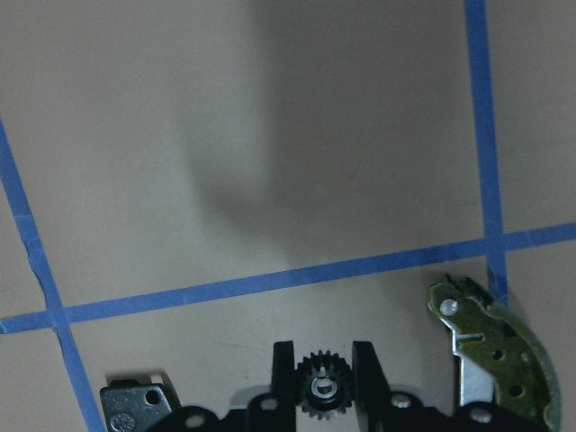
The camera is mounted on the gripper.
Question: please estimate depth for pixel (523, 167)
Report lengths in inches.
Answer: 8.4

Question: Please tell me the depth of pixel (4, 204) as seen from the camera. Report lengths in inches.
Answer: 8.5

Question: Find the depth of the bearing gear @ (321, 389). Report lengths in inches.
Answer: 6.0

